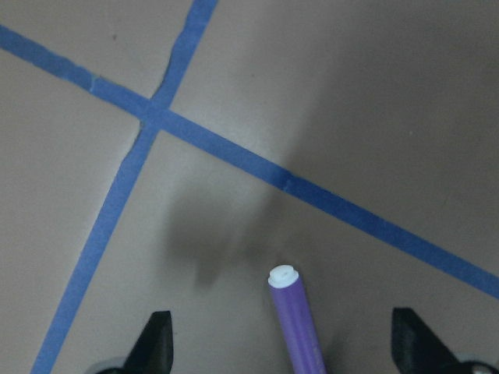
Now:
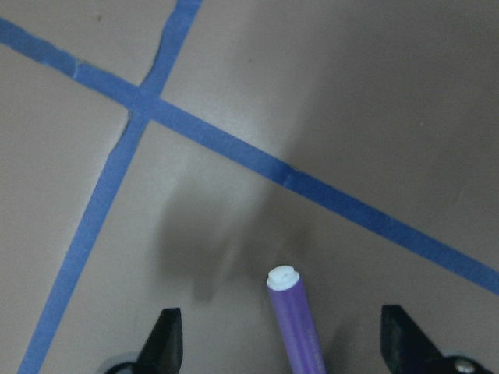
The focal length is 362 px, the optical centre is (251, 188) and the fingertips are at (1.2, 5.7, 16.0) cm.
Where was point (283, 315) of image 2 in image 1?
[284, 312]
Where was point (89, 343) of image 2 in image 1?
[100, 338]
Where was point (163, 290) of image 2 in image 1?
[170, 288]
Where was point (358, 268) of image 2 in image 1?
[354, 268]
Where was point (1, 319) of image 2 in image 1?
[18, 317]
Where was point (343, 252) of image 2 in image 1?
[340, 252]
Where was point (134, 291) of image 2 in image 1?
[143, 288]
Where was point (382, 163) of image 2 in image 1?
[376, 169]
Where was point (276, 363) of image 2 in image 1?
[277, 358]
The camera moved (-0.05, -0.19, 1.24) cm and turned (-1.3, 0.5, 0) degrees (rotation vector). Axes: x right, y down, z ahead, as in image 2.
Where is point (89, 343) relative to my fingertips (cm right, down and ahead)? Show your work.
In image 1: (100, 338)
Lens distortion: small
Corrected for the turn = (100, 338) rotated by (1.3, -0.5, 0) degrees = (98, 329)
Parallax in y = 329 - 343 = -14 px
Pixels from centre = 329 - 188 = 141 px
Depth = (focal length · move down - pixels from centre · move ahead) / parallax = (362 · (-0.19) - 141 · 1.24) / (-14) = (-68.78 - 174.84) / (-14) = -243.62 / (-14) = 17.4 cm
Right of the camera = (x - centre x) · depth / focal length = (89 - 251) · 17.4 / 362 = -7.8 cm
Down from the camera = (y - centre y) · depth / focal length = (343 - 188) · 17.4 / 362 = 7.5 cm
From the fingertips = (right, down, depth) - fingertips = (-7.8, 7.5, 17.4) - (1.2, 5.7, 16.0) = (-9.0, 1.8, 1.4) cm
Between the fingers? no
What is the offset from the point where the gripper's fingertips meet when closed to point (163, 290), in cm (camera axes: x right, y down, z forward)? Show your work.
In image 1: (170, 288)
Lens distortion: small
Corrected for the turn = (170, 288) rotated by (1.3, -0.5, 0) degrees = (167, 279)
Parallax in y = 279 - 290 = -11 px
Pixels from centre = 279 - 188 = 91 px
Depth = (focal length · move down - pixels from centre · move ahead) / parallax = (362 · (-0.19) - 91 · 1.24) / (-11) = (-68.78 - 112.84) / (-11) = -181.62 / (-11) = 16.5 cm
Right of the camera = (x - centre x) · depth / focal length = (163 - 251) · 16.5 / 362 = -4.0 cm
Down from the camera = (y - centre y) · depth / focal length = (290 - 188) · 16.5 / 362 = 4.6 cm
From the fingertips = (right, down, depth) - fingertips = (-4.0, 4.6, 16.5) - (1.2, 5.7, 16.0) = (-5.2, -1.1, 0.5) cm
Between the fingers? no
